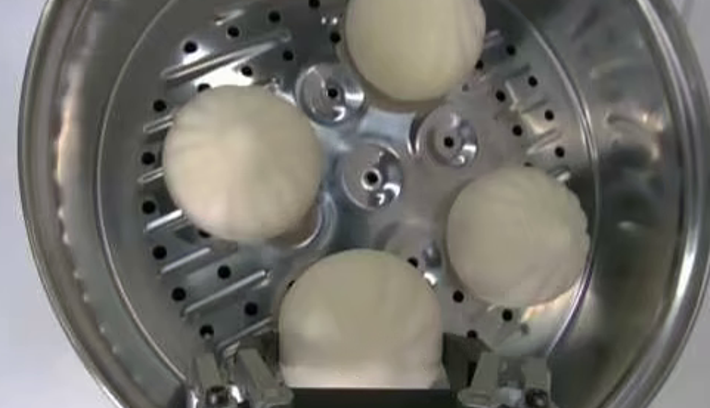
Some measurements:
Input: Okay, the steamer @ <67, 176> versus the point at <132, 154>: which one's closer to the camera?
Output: The steamer @ <67, 176>.
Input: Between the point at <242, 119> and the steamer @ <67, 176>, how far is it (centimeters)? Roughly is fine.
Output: 7 cm.
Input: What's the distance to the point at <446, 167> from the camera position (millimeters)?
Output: 279 mm.
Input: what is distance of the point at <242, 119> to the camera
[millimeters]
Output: 213 mm.
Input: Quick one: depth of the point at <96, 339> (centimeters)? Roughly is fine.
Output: 17 cm.
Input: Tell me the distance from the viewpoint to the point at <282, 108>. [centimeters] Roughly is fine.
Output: 23 cm.
